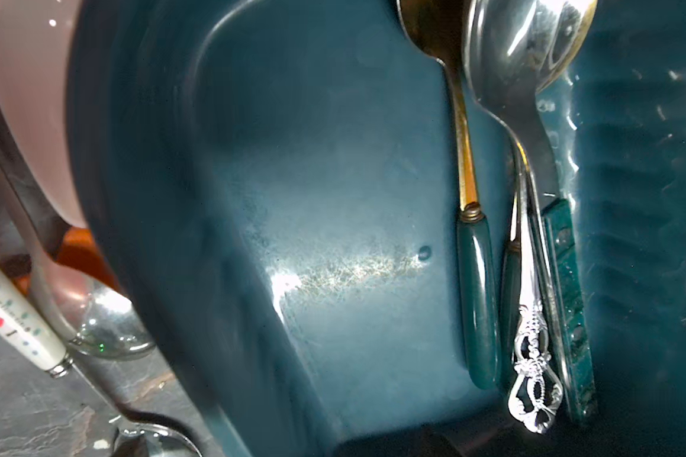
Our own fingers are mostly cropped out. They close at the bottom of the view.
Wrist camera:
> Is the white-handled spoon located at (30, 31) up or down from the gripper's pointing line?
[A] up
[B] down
[A] up
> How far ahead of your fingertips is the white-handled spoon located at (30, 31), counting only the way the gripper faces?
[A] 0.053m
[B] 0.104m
[A] 0.053m
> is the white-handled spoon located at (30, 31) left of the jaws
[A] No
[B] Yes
[B] Yes
